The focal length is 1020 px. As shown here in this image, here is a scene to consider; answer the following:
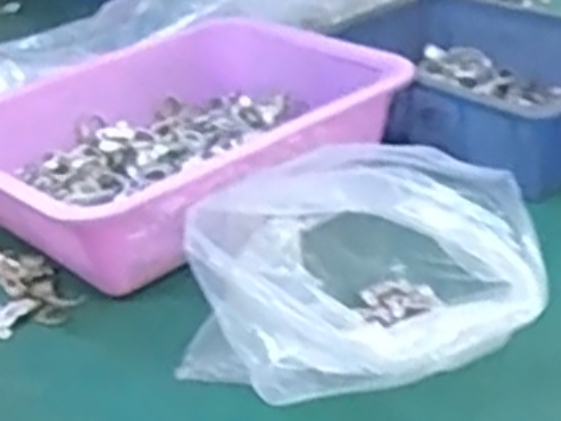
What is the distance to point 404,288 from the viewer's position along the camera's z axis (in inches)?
24.32

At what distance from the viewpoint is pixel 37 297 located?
645mm

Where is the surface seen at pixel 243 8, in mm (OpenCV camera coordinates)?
(-31, -172, 862)

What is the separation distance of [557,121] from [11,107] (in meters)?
0.390

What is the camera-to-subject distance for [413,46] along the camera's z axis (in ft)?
2.967

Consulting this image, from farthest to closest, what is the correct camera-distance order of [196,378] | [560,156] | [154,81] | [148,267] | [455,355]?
1. [154,81]
2. [560,156]
3. [148,267]
4. [196,378]
5. [455,355]

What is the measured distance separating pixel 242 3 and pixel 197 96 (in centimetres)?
8.8

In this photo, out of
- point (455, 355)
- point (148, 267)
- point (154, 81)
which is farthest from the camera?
point (154, 81)

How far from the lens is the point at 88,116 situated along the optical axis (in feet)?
2.609

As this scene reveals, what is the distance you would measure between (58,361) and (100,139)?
21.4 centimetres

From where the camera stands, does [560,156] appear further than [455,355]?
Yes

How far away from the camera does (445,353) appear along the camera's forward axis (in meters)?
0.500

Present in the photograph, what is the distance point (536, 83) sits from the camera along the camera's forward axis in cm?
86.4

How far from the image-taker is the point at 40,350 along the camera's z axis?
0.607m

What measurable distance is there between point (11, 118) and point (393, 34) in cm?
34.6

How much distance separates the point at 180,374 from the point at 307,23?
41.3cm

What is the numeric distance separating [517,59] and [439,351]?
1.430 ft

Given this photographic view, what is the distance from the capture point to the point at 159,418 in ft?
1.850

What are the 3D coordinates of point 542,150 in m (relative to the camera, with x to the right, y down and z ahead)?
(0.178, -0.041, 0.696)

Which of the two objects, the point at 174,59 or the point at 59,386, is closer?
the point at 59,386

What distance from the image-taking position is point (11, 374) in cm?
59.5

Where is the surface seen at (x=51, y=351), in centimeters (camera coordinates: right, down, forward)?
(-13.5, 8.3, 60.5)

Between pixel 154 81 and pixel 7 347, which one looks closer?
pixel 7 347
